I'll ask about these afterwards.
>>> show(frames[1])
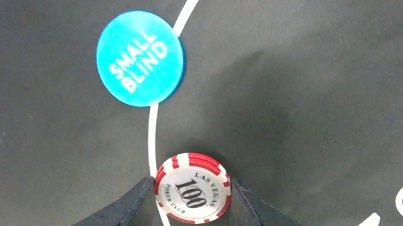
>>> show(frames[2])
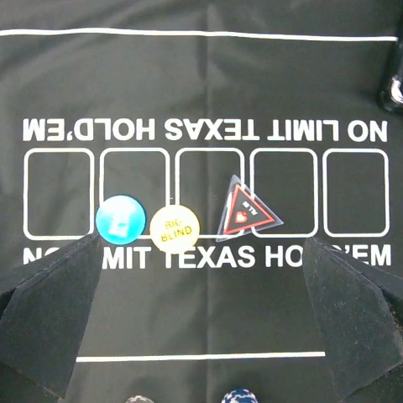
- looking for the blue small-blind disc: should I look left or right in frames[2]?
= left
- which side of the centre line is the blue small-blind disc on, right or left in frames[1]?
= left
